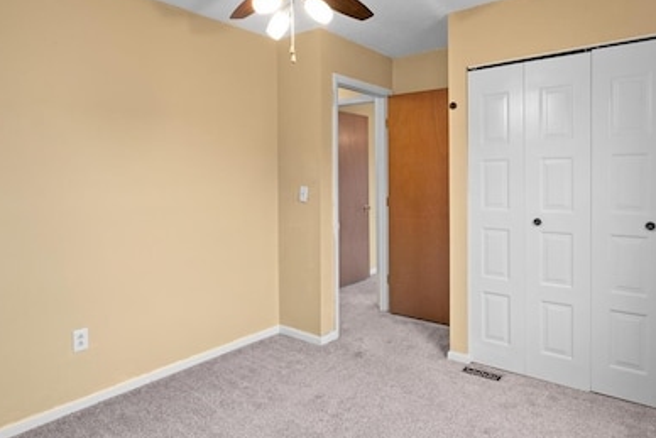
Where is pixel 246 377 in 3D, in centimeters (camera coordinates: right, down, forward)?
(-50, 99, 281)

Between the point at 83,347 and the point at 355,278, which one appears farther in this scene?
the point at 355,278

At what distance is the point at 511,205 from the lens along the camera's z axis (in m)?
2.61

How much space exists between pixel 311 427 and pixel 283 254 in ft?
5.05

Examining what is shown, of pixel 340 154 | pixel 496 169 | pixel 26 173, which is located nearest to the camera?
pixel 26 173

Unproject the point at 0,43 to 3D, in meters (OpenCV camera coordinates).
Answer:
(-1.58, -0.87, 2.11)

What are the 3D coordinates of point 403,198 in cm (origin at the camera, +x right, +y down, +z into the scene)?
(71, -20, 385)

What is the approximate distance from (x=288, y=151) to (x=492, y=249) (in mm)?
1730

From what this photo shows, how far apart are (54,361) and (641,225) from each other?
3221mm

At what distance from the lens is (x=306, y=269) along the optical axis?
338 cm

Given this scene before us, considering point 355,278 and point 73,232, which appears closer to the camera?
point 73,232

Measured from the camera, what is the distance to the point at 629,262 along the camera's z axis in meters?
2.24

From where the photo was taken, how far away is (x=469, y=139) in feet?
8.96

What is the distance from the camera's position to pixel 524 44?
246 cm

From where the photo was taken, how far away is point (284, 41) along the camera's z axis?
3.32 metres

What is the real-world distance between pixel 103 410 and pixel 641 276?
302 centimetres

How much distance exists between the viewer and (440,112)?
139 inches

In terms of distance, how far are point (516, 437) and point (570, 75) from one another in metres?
1.96

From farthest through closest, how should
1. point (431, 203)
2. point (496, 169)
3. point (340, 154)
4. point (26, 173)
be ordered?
point (340, 154) → point (431, 203) → point (496, 169) → point (26, 173)

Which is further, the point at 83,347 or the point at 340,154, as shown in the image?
the point at 340,154

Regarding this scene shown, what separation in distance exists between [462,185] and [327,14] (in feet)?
5.24

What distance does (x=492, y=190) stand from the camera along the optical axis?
2676mm

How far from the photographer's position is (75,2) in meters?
2.33
